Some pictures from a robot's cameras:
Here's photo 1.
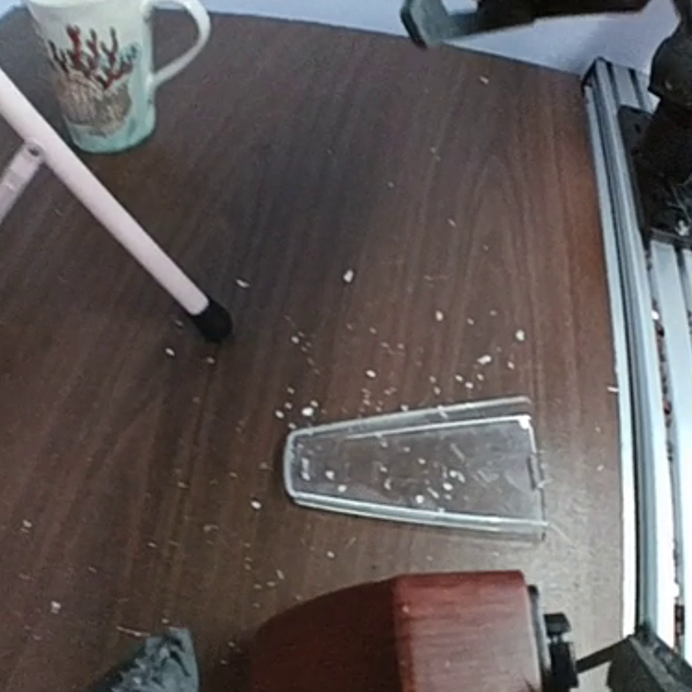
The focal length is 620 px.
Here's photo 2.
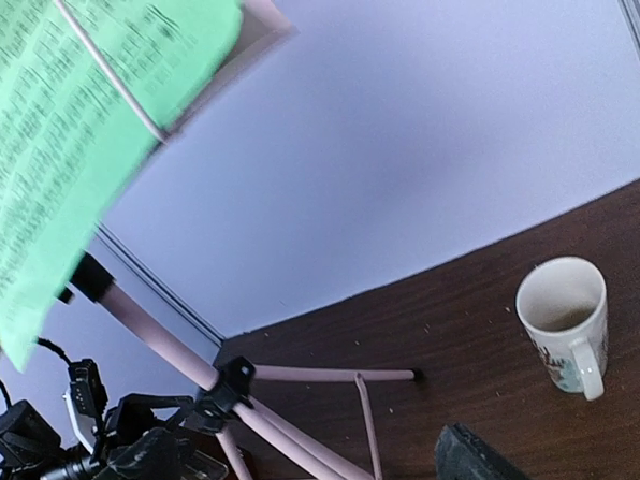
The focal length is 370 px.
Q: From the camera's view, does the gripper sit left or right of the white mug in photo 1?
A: right
